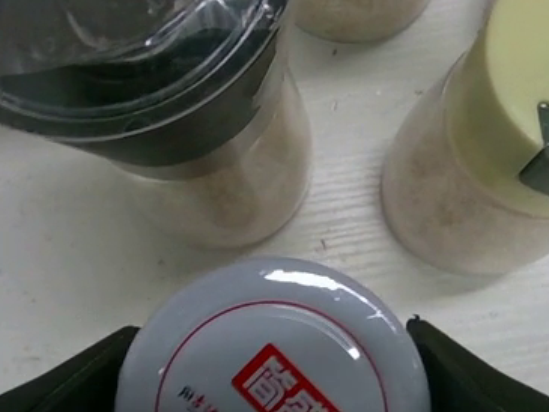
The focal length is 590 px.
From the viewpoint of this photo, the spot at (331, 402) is 10.1 cm away.
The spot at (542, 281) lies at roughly 20.2 cm from the camera.
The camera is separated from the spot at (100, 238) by 21.7 cm.
